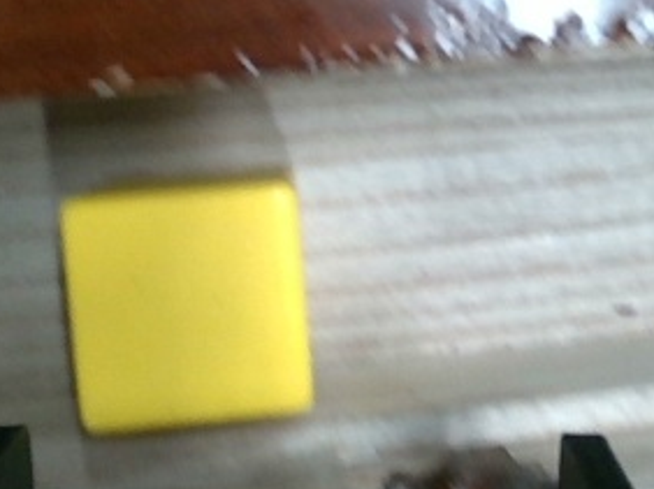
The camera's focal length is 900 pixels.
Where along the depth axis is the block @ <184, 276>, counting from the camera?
Close to 19.1 centimeters.
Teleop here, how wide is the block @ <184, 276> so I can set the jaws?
Close to 5.0 centimeters.
